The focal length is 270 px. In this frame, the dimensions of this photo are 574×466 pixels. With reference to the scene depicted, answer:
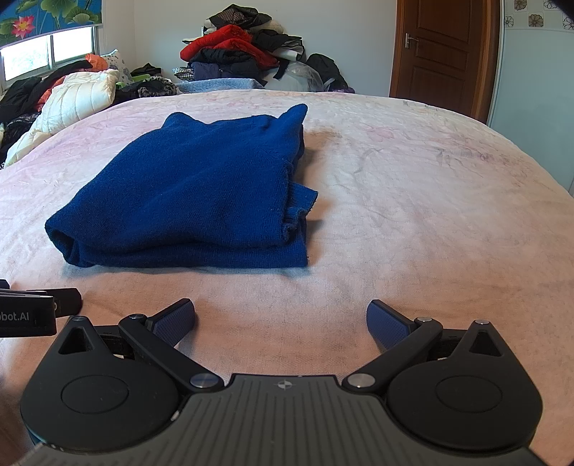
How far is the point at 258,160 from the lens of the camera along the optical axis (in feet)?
0.735

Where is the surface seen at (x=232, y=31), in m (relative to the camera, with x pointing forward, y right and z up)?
(1.390, -0.356, 1.427)

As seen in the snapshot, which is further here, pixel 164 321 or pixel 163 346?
pixel 164 321

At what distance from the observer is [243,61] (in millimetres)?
1494

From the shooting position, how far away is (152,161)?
22.4 centimetres

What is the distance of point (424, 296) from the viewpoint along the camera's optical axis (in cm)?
15.5

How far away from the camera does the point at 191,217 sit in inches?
6.80

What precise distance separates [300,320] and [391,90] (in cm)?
242.0

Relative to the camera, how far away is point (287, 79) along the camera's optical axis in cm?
171.2

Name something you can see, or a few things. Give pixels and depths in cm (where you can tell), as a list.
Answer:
- brown door [441, 53]: 157.5 cm
- window [46, 53]

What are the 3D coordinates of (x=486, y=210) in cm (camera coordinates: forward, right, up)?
(23.7, 22.8, 3.4)

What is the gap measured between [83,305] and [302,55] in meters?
2.226

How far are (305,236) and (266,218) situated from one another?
34mm

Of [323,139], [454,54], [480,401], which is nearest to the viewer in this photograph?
[480,401]

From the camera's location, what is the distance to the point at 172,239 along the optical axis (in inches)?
6.65

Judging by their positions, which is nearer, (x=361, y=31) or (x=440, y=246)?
(x=440, y=246)

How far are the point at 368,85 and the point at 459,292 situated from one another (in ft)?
7.745

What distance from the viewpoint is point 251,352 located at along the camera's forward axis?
130 mm
